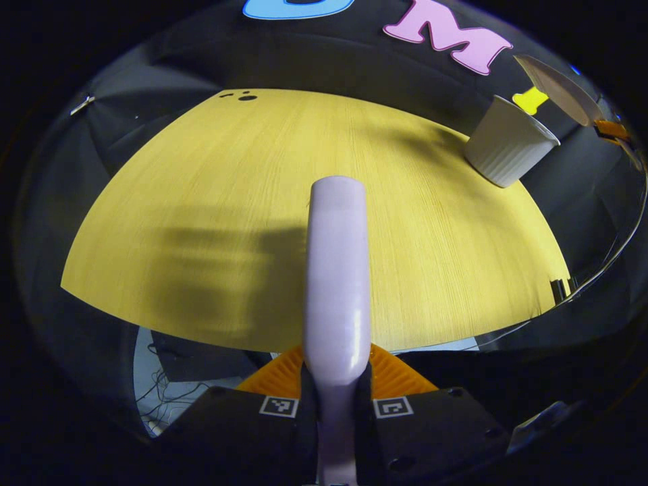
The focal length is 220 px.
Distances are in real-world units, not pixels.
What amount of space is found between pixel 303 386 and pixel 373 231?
228 millimetres

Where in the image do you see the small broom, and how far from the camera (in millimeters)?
[338,271], 116 millimeters

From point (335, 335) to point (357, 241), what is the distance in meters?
0.06

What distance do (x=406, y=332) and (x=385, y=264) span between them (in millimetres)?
95

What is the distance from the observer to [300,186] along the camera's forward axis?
11.65 inches

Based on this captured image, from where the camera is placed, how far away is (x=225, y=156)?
311 millimetres

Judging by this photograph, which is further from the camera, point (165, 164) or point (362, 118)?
point (362, 118)

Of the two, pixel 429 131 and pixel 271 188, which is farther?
pixel 429 131

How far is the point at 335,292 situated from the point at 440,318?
19.2cm

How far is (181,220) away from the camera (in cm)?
23.6

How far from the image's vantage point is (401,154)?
0.40 m

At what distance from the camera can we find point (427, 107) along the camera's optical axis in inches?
21.46

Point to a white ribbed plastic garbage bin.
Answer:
(509, 145)

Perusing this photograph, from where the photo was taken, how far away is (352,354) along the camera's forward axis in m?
0.10

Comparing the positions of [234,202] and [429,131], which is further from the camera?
[429,131]

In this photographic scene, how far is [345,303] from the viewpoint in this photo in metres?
0.11

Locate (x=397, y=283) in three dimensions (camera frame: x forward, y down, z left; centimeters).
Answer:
(24.1, 5.4, -8.6)

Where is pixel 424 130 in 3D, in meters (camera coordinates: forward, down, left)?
(0.516, -0.387, -0.295)

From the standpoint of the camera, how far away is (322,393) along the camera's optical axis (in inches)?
3.52

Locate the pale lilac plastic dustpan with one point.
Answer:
(557,88)
